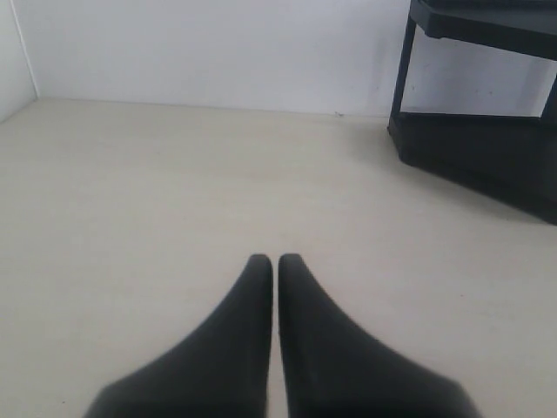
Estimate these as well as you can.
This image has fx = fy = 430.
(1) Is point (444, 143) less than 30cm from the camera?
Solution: no
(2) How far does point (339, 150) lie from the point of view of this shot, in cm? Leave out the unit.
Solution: 58.8
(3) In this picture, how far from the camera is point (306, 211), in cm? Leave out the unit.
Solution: 46.5
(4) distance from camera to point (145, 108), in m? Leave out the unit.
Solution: 0.700
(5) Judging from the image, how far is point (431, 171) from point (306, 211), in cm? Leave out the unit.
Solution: 17.8
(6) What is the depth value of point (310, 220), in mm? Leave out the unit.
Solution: 450
